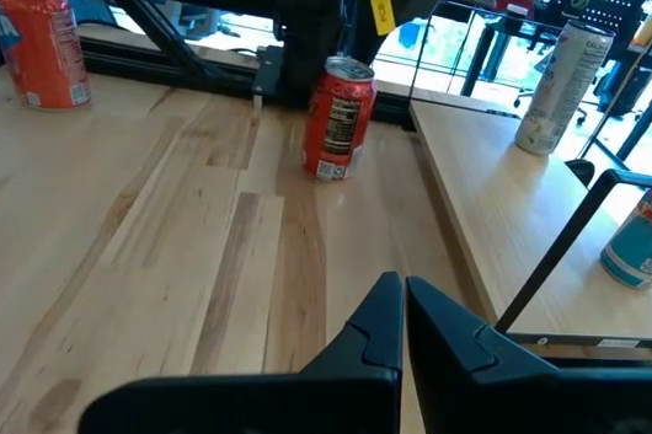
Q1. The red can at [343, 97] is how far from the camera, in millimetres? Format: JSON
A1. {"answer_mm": 387}

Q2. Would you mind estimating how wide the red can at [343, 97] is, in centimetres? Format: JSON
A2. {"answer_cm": 5.8}

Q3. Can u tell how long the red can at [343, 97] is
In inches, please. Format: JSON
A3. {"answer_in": 5.2}

